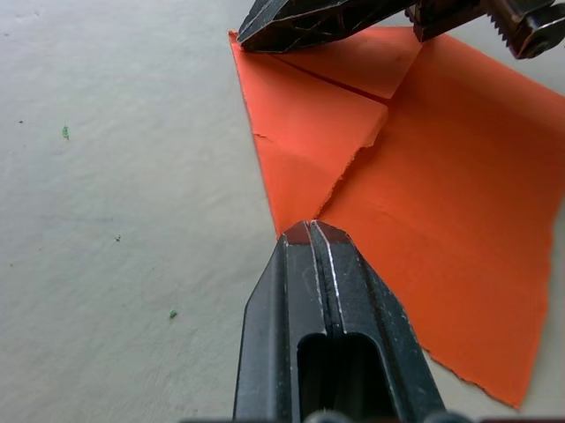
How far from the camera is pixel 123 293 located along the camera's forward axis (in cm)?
8.7

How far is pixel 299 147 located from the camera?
115mm

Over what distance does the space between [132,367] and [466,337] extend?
0.085 meters

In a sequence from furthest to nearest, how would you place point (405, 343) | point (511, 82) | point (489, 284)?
point (511, 82) > point (489, 284) > point (405, 343)

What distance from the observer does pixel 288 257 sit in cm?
7.2

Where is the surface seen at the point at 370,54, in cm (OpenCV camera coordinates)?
(3.6, -6.4, 14.3)

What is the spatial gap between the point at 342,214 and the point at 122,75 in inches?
3.53

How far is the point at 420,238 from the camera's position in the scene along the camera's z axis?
0.347 feet

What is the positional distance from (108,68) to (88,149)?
0.036 metres

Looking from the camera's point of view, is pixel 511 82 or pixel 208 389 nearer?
pixel 208 389

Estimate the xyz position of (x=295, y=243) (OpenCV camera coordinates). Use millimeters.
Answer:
(3, 8, 78)

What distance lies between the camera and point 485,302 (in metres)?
0.099

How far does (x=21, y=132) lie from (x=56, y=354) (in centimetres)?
6.7

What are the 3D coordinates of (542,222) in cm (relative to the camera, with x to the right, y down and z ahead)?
(8.7, 0.4, 11.6)

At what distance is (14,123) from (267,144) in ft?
0.252

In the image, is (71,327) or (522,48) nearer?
(71,327)

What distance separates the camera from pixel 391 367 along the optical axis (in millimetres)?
55

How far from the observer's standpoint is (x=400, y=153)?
0.397 ft

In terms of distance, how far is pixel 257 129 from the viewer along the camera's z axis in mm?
119

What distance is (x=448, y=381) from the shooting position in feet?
0.289

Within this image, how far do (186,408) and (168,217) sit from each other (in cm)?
4.9

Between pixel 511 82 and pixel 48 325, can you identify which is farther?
pixel 511 82

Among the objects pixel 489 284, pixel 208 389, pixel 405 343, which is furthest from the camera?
pixel 489 284
